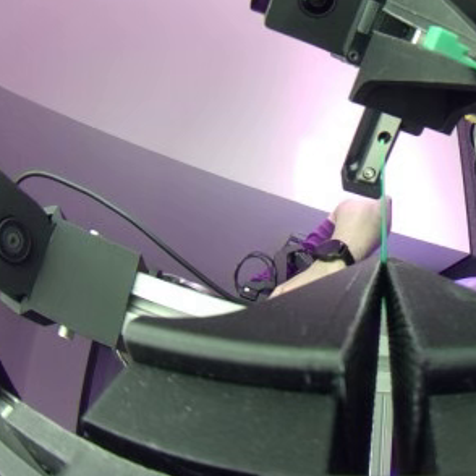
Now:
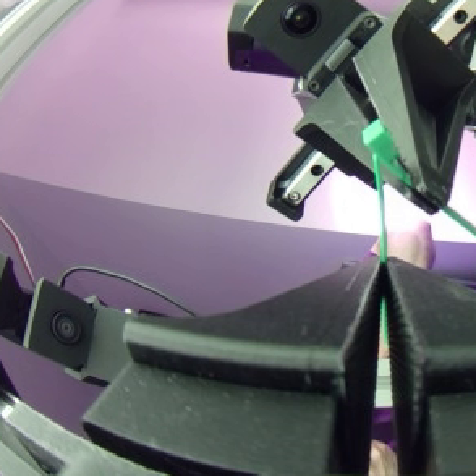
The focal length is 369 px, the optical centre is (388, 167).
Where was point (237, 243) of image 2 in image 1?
[190, 193]
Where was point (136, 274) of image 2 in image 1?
[82, 205]
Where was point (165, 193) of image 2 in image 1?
[130, 126]
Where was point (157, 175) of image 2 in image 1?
[125, 106]
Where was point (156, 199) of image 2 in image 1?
[118, 131]
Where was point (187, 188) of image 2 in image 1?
[152, 126]
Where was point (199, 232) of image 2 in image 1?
[155, 173]
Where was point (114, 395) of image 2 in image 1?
on the gripper
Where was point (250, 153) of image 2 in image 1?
[223, 103]
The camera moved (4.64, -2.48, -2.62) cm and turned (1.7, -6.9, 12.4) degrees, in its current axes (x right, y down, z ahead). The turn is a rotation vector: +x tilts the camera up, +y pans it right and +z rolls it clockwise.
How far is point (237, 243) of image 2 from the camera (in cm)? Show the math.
In image 1: (190, 193)
Lens distortion: too large to triangulate
Depth by eye ≈ 138.9 cm
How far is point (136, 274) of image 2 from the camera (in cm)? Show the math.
In image 1: (82, 205)
Lens distortion: too large to triangulate
Depth by eye ≈ 151.6 cm
